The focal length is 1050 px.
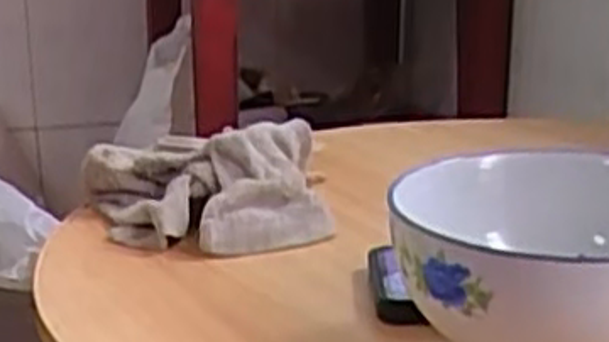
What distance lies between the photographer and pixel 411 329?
1.563ft

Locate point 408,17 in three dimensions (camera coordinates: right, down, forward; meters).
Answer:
(0.169, -0.249, 1.752)

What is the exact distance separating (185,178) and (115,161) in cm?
8.2

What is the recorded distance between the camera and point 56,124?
177.7 centimetres

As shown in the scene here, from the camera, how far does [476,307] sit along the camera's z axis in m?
0.378

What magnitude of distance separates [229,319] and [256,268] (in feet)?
0.255

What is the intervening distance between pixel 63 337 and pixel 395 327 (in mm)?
150

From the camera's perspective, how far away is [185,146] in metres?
0.667

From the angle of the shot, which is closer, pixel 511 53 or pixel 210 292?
pixel 210 292

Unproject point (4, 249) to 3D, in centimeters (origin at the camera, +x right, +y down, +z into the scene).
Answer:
(-39.7, 10.3, 136.4)

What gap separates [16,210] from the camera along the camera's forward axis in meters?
1.372

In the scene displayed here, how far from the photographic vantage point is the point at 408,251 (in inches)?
15.59

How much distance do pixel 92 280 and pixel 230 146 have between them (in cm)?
12.3

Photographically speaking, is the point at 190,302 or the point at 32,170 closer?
the point at 190,302

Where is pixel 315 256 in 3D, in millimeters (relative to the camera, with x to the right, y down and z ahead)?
(6, 47, 578)

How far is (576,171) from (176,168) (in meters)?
0.257

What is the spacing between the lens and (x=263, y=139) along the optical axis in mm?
622

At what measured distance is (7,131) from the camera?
70.40 inches

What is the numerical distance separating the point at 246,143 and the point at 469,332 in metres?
0.259

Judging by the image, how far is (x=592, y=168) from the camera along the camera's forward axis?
1.567ft
